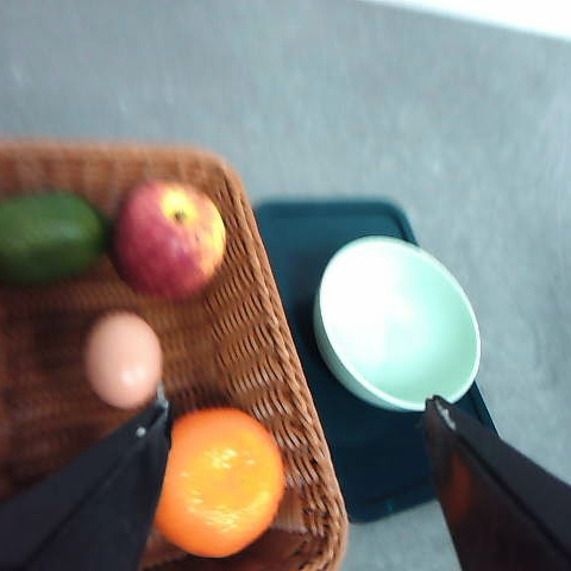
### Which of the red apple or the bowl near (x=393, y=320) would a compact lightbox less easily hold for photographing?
the bowl

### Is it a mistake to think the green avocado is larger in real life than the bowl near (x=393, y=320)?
yes

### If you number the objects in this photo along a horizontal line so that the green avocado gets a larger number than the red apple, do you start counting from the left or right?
right

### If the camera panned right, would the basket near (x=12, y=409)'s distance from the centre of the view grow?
yes

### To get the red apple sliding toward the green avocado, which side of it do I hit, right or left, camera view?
right

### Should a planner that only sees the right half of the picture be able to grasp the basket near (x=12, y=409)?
no

